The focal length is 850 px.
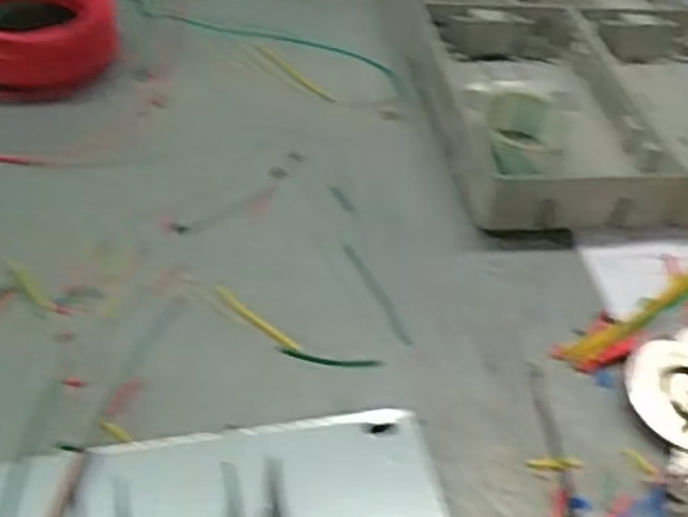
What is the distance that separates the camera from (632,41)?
3.250 ft

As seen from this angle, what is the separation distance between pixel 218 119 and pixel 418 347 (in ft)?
1.049

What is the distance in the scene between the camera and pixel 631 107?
0.828 metres

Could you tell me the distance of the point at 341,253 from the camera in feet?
2.320

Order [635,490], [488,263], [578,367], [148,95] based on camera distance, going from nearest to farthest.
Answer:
[635,490] → [578,367] → [488,263] → [148,95]

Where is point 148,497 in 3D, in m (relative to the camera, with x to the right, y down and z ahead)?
(-0.109, 0.131, 0.482)

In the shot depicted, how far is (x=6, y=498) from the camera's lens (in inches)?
19.90

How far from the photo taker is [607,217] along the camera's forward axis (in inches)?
28.87

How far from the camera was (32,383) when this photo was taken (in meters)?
0.564

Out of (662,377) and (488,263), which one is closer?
(662,377)

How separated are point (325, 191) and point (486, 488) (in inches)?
11.66

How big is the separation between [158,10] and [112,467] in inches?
24.88

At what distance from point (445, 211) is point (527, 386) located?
19.9 cm

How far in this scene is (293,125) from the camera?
827 mm

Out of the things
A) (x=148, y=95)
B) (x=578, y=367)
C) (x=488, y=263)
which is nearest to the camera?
(x=578, y=367)

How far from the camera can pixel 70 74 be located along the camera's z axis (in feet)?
2.808

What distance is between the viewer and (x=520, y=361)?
0.654 meters

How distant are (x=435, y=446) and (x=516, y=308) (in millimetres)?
157

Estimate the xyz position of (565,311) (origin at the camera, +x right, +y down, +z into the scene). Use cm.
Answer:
(17.5, 4.1, 69.4)

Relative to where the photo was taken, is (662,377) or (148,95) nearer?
(662,377)

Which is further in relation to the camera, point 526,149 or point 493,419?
point 526,149

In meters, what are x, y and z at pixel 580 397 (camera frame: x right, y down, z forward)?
(0.170, 0.099, 0.633)

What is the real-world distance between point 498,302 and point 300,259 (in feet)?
0.536
